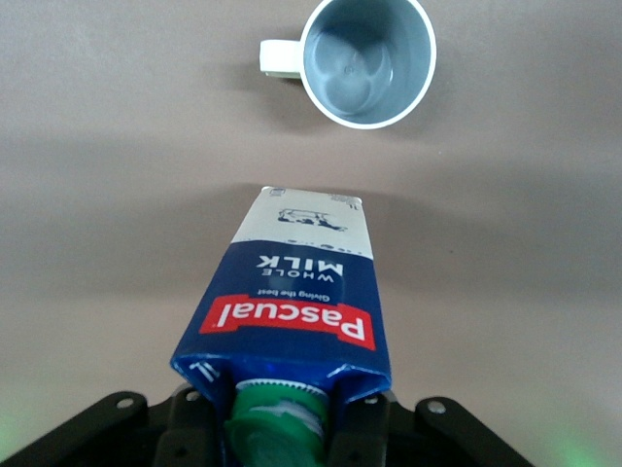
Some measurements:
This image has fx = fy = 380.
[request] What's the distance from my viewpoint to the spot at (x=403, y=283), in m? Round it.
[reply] Somewhere near 0.39 m.
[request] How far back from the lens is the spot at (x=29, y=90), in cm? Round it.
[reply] That's 31 cm.
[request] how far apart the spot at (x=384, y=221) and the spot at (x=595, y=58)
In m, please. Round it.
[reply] Around 0.22 m, point to point.
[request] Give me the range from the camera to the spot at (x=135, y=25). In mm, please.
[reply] Maybe 298 mm.
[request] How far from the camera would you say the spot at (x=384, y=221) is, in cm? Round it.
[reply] Around 36 cm.
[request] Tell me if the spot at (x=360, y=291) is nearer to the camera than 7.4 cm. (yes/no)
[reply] no
